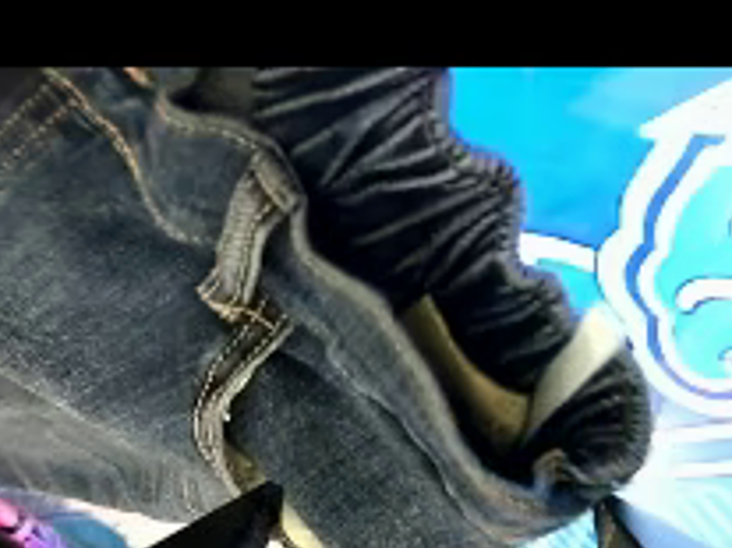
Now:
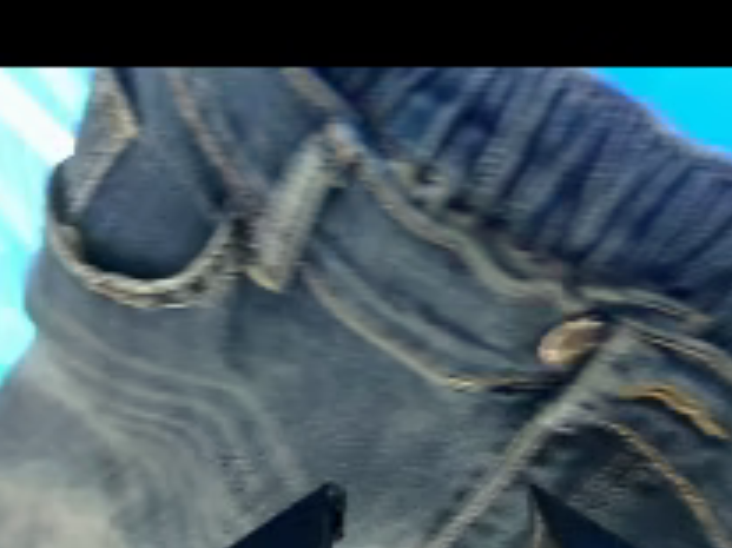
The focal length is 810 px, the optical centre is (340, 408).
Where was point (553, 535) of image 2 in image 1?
on the gripper
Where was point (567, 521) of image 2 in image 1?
on the gripper
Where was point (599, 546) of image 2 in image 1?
on the gripper
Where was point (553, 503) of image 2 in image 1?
on the gripper
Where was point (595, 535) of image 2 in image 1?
on the gripper
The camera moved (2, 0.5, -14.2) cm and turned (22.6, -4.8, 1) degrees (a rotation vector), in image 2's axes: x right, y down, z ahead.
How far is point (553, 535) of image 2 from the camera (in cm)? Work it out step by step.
Same point in image 1: it moves with the camera, so can't triangulate
Estimated depth ≈ 13.9 cm
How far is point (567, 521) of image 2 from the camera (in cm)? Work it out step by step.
Same point in image 1: it moves with the camera, so can't triangulate
Estimated depth ≈ 14.3 cm
